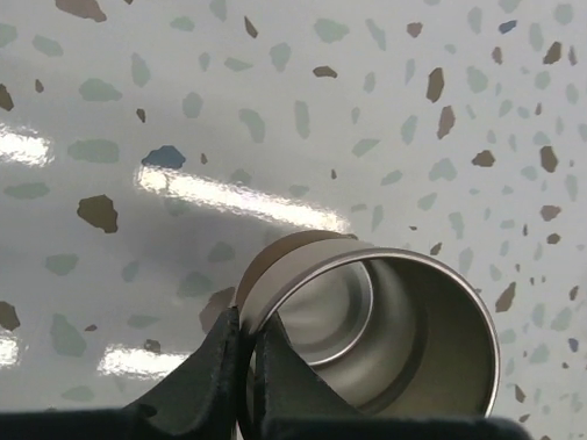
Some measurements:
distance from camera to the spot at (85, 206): 19.8 centimeters.
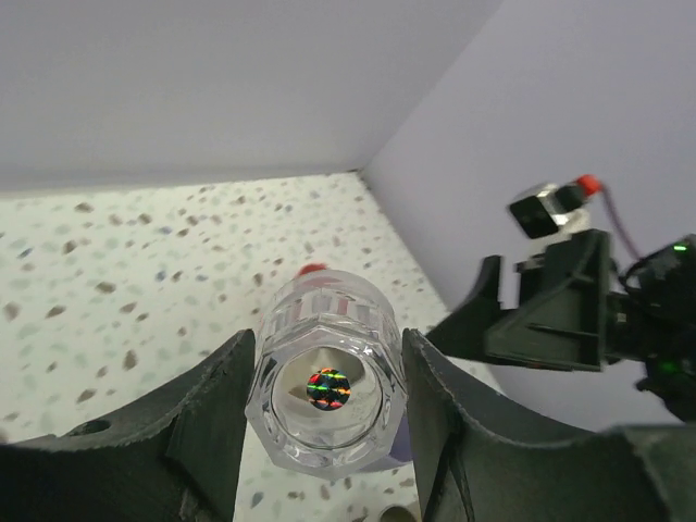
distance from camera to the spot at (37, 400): 43.3 centimeters.
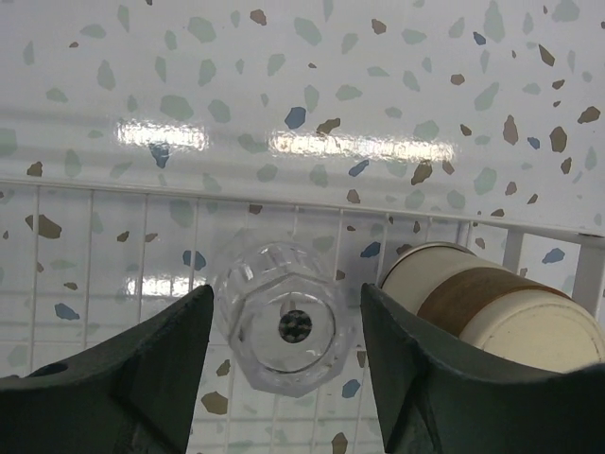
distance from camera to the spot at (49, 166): 22.1 centimeters.
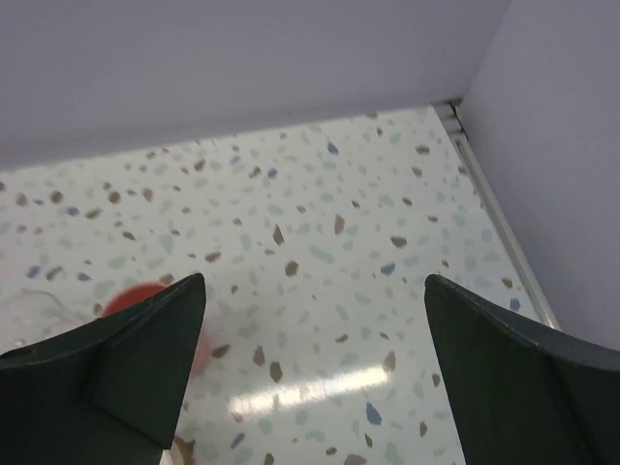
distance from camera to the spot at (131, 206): 46.3 centimeters.
